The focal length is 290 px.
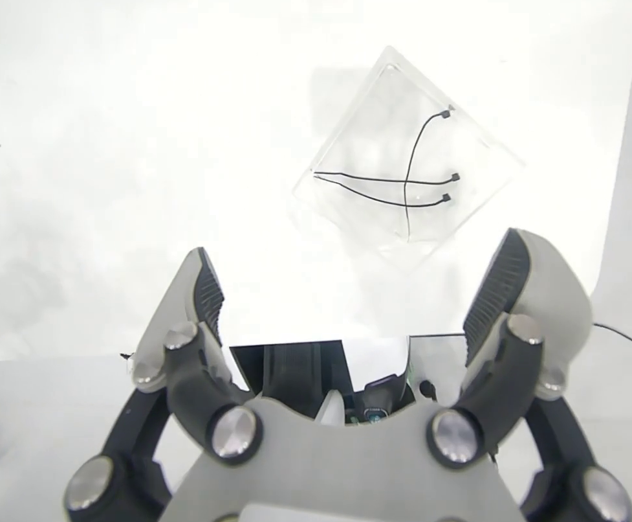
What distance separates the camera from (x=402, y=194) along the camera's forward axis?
195mm

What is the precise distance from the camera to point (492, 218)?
0.614ft

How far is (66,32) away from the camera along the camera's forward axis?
19.1 centimetres

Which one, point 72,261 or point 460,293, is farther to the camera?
point 72,261

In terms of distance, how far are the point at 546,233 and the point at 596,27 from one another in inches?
4.73

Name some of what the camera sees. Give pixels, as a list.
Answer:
- clear square tray (374, 129)

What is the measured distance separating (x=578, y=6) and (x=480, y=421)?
0.658 feet

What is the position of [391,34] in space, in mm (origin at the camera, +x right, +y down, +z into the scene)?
(44, -130, 147)

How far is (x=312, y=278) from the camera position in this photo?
25.2cm

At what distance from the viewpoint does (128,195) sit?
0.250 metres

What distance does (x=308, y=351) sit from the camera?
80.7cm

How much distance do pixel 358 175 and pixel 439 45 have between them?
90 mm

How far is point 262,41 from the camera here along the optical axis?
166 millimetres

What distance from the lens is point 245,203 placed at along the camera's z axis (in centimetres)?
22.9

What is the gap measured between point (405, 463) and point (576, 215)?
0.207 meters

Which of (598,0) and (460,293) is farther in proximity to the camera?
(460,293)

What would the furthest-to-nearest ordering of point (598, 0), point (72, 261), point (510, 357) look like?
point (72, 261), point (598, 0), point (510, 357)

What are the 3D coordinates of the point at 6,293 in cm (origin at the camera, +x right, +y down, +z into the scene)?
(-32.3, 3.0, 35.1)
